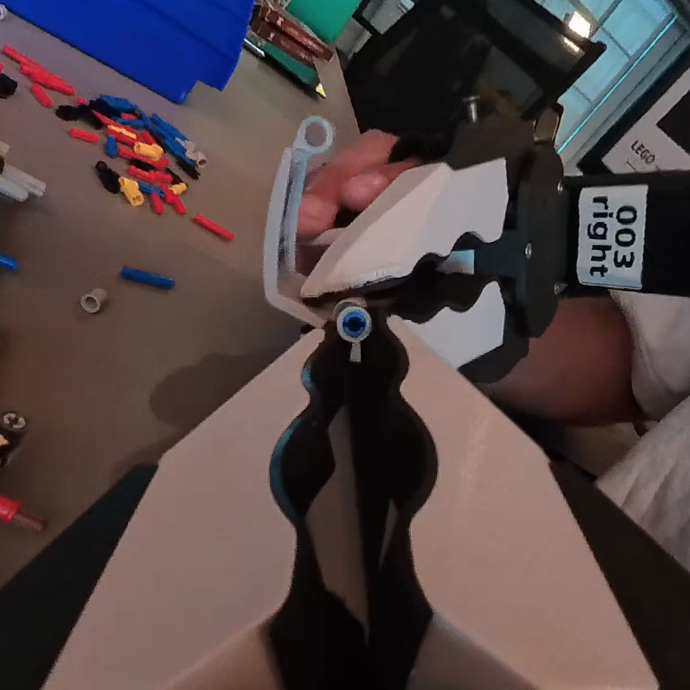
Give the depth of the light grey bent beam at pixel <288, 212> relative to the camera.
about 150 mm
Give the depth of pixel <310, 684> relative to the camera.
about 177 mm
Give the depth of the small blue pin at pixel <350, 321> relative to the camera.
about 135 mm
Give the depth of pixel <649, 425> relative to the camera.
about 451 mm
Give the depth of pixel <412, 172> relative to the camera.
about 189 mm
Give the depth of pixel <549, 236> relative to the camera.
about 252 mm
